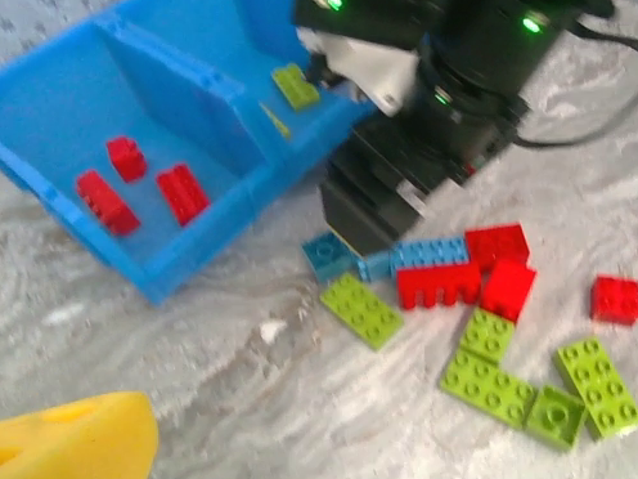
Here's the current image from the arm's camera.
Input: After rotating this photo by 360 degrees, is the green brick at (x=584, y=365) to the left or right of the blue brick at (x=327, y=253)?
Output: right
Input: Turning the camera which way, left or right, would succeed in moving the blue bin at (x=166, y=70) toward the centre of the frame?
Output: left
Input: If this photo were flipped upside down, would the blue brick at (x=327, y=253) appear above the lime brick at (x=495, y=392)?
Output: no
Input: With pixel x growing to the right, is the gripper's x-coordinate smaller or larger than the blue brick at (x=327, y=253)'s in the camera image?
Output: larger
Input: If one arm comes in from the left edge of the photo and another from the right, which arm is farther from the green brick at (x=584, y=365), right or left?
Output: left
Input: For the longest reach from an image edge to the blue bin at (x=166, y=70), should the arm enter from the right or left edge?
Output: right
